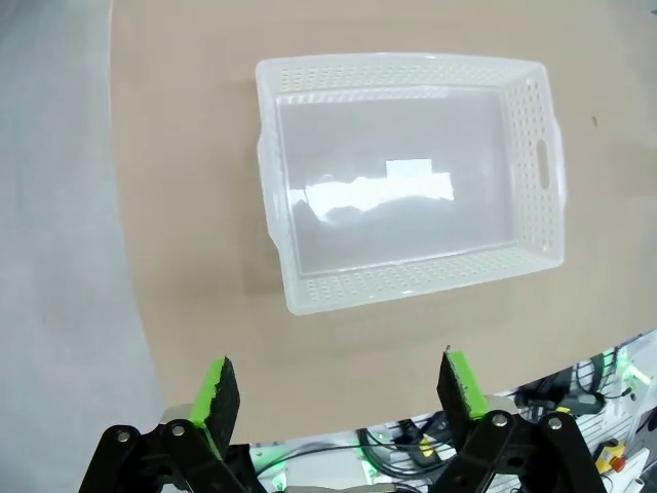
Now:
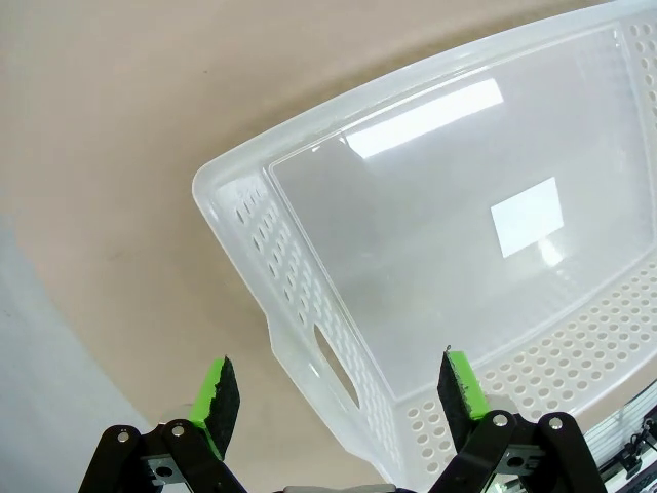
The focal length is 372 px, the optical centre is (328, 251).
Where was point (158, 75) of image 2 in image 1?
[243, 39]
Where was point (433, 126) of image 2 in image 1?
[365, 109]
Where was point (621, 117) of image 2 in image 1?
[489, 142]
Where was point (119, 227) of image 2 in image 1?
[185, 103]
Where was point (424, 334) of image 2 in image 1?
[331, 229]
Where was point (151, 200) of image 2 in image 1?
[210, 96]
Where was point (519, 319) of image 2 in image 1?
[396, 247]
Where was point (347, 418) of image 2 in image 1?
[276, 210]
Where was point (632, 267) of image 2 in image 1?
[491, 248]
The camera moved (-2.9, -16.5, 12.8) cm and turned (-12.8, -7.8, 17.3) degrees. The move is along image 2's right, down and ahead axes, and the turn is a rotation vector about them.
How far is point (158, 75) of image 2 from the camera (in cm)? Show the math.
In image 1: (243, 39)
Lens distortion: too large to triangulate
Depth ≈ 16.3 cm
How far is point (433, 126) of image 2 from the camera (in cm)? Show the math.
In image 1: (365, 109)
Lens distortion: too large to triangulate
Depth ≈ 18.4 cm
